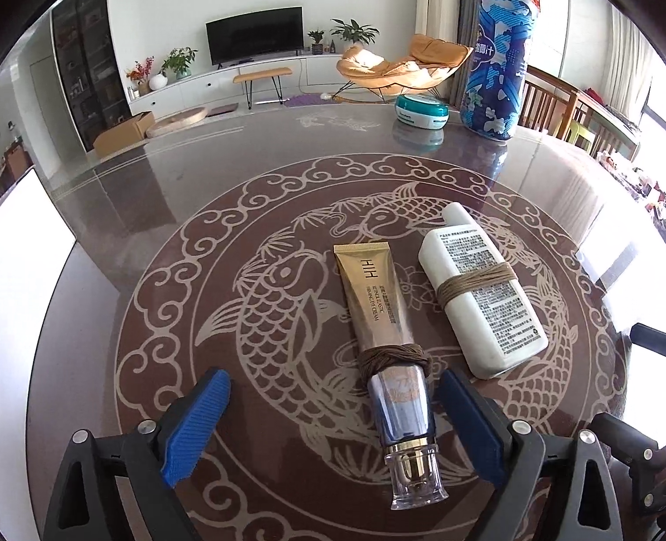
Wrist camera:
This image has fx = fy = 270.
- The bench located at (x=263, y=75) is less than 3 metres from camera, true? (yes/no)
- Yes.
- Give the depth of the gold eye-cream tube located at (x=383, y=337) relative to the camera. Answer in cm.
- It's 10.8 centimetres away.
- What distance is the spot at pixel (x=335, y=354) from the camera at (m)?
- 0.122 metres, roughly.
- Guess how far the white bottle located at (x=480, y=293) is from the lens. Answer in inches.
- It's 4.8 inches away.
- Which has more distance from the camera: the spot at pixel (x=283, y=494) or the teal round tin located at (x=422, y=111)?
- the teal round tin located at (x=422, y=111)
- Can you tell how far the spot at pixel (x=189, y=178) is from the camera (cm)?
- 23.3 centimetres, roughly.
